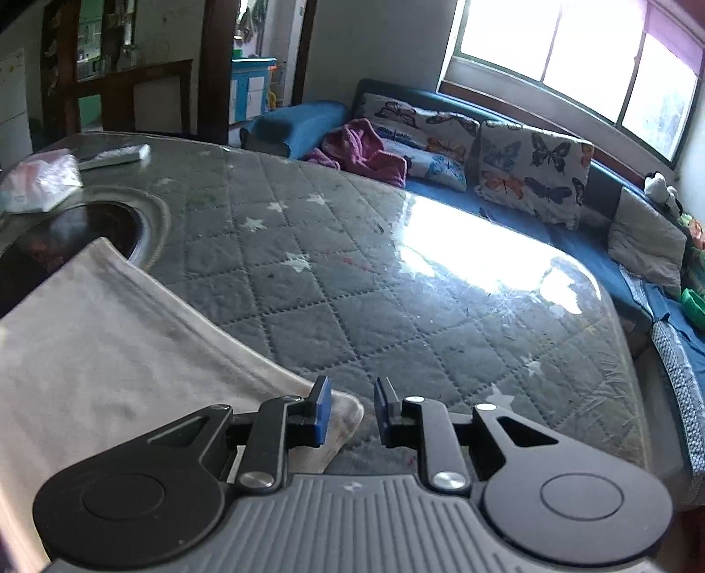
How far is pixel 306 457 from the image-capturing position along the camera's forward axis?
15.3 cm

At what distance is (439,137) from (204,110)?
5.654ft

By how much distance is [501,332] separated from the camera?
0.248 m

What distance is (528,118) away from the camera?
1.547 m

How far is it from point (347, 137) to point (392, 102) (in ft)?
1.373

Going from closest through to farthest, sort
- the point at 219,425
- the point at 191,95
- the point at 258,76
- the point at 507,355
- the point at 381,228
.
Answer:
the point at 219,425 < the point at 507,355 < the point at 381,228 < the point at 191,95 < the point at 258,76

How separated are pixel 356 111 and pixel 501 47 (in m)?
1.364

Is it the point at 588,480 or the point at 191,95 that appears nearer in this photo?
the point at 588,480

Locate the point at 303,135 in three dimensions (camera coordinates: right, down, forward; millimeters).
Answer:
(-197, -661, 1131)

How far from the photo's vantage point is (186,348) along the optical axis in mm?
184

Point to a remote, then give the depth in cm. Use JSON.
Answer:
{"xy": [114, 156], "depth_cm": 37.5}

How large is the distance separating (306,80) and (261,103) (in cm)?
167.3

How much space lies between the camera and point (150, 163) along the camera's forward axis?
39.3cm

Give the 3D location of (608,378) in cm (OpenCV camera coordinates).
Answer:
(23.3, 6.7, 22.7)

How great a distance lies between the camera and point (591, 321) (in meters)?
0.285

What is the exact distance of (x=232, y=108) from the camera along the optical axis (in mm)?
2396

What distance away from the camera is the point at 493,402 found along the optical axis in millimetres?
198

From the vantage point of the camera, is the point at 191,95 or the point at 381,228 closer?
the point at 381,228

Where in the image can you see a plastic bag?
[39, 180]
